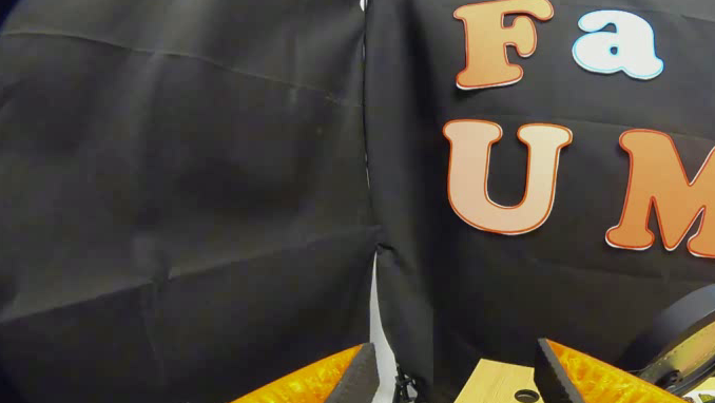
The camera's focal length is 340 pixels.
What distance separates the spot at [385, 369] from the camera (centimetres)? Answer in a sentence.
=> The spot at [385, 369] has a depth from the camera of 106.5 centimetres.
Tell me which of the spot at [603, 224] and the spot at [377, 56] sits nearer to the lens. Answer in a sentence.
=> Of the two, the spot at [603, 224] and the spot at [377, 56], the one nearest the camera is the spot at [603, 224].
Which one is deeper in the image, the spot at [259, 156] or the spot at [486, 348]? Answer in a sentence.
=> Of the spot at [486, 348] and the spot at [259, 156], the one with the larger depth is the spot at [486, 348].
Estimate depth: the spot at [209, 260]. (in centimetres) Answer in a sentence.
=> The distance between the camera and the spot at [209, 260] comes out to 54.5 centimetres.
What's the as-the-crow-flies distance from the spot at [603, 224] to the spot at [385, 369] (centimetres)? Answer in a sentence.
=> The distance separating the spot at [603, 224] and the spot at [385, 369] is roughly 90.6 centimetres.
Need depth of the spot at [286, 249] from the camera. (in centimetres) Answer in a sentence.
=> In camera coordinates, the spot at [286, 249] has a depth of 70.7 centimetres.
